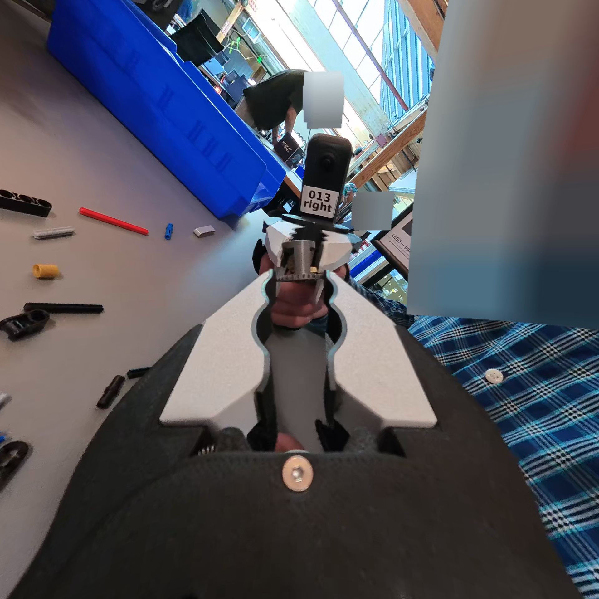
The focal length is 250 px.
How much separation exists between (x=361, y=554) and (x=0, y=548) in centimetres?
11.3

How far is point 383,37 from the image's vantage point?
4.610 meters

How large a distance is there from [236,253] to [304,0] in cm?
696.9

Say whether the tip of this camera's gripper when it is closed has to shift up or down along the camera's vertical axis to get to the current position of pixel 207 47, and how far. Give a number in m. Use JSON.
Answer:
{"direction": "up", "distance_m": 1.763}

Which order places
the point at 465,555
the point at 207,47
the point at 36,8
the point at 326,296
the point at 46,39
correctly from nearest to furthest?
the point at 465,555, the point at 326,296, the point at 46,39, the point at 36,8, the point at 207,47

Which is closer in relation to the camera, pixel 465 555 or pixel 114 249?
pixel 465 555

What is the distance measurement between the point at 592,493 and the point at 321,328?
0.294 meters

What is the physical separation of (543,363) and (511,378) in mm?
22

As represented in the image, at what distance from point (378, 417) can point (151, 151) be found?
411mm

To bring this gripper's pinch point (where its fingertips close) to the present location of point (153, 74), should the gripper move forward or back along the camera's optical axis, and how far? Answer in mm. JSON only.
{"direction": "forward", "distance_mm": 137}

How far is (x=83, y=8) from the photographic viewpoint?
10.62 inches

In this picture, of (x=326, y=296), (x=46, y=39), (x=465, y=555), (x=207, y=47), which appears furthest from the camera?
(x=207, y=47)

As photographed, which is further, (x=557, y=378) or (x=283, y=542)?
(x=557, y=378)

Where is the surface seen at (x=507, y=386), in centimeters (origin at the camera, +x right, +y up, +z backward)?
(15.3, -6.4, -18.5)

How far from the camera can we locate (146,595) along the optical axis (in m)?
0.036

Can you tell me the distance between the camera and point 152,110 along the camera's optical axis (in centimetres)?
30.7

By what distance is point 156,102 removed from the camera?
11.89 inches

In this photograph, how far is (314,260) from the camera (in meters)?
0.156

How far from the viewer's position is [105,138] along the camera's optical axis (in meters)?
0.270

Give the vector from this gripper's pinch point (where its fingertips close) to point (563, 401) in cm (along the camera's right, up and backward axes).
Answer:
(16.6, -8.0, -0.6)

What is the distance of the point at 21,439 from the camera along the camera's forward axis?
9.4 cm

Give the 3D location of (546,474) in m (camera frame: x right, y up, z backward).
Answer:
(0.136, -0.096, -0.138)

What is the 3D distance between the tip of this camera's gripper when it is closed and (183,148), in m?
0.288

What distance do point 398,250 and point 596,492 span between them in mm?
705

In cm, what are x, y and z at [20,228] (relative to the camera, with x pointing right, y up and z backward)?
(-15.8, 4.0, -14.2)

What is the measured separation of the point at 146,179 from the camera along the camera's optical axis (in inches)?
11.09

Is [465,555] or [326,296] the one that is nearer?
[465,555]
